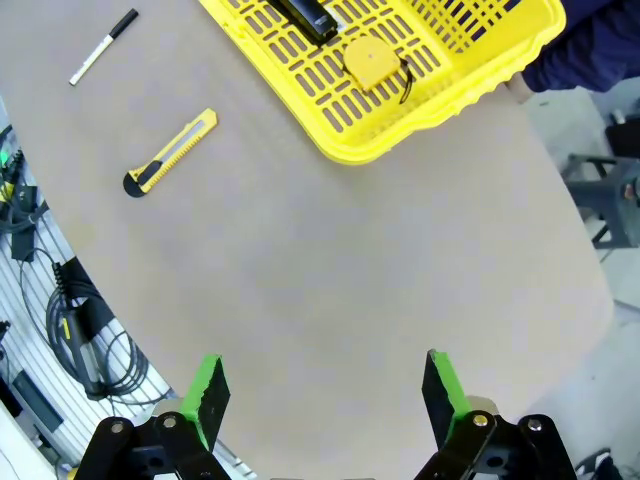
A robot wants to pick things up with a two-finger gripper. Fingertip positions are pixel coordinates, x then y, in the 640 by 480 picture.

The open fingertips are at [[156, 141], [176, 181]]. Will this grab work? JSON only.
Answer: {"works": true}

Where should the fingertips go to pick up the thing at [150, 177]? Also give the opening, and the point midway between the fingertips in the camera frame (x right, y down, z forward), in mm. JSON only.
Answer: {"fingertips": [[161, 140], [181, 170]], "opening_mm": 48, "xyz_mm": [-179, -112, 403]}

